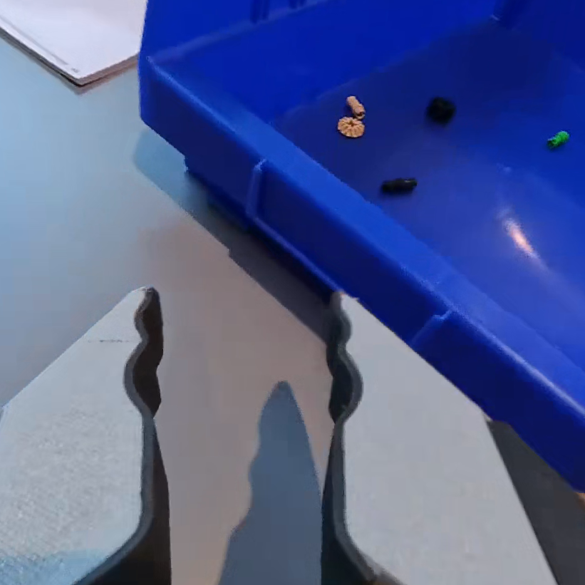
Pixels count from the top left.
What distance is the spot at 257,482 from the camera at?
6.9 inches
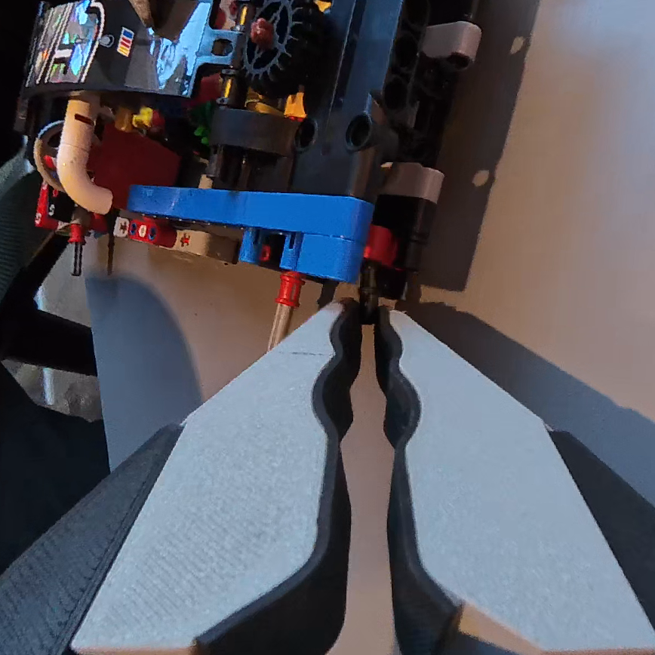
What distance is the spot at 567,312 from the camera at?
5.2 inches
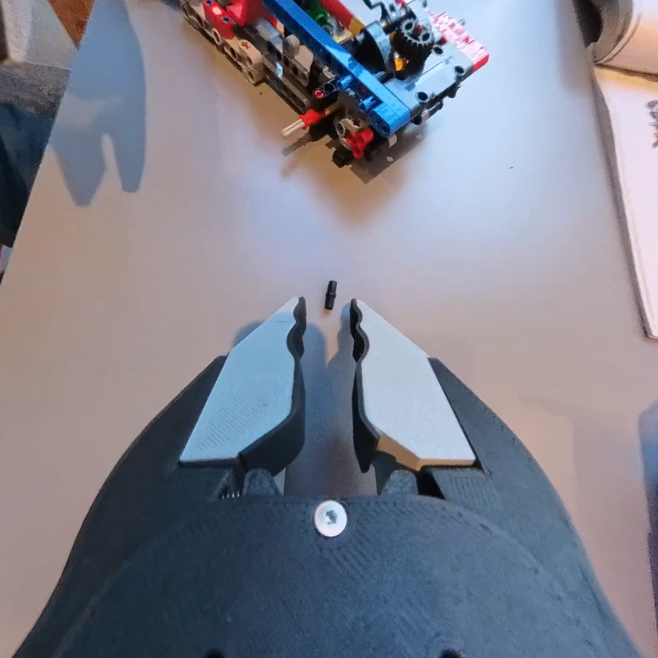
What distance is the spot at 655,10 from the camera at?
8.5 inches
